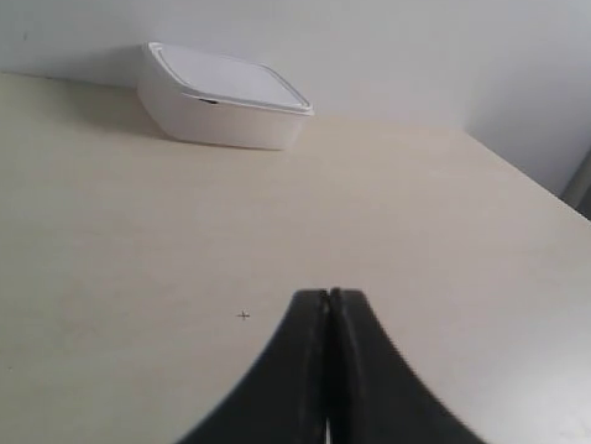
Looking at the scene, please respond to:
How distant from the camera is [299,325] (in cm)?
10.0

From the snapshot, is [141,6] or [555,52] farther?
[555,52]

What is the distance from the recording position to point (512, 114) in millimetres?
1141

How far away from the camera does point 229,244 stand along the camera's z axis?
1.744 ft

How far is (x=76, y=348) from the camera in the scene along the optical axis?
0.38m

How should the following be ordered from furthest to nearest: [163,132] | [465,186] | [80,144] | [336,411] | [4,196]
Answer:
[465,186] > [163,132] > [80,144] > [4,196] > [336,411]

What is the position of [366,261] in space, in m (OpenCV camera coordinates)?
(0.069, 0.038, 0.590)

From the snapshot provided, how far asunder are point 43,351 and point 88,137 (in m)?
0.28

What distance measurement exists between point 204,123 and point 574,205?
3.556 ft

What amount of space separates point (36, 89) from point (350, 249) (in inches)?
14.38

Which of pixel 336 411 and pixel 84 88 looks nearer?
pixel 336 411

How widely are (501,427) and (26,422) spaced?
32.0cm

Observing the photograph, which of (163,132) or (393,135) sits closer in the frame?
(163,132)

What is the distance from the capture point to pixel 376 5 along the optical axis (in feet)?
2.70

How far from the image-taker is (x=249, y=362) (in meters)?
0.42

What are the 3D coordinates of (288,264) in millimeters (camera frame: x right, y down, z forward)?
(-6, 37, 539)

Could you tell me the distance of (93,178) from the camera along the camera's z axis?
0.54 meters

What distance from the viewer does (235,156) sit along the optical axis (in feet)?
2.24

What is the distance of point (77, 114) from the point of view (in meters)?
0.63

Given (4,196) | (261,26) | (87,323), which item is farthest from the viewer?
(261,26)

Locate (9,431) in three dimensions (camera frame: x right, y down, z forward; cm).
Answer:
(-14.2, 10.3, 32.4)

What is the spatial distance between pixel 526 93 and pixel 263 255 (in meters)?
0.79

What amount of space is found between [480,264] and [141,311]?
0.40 metres
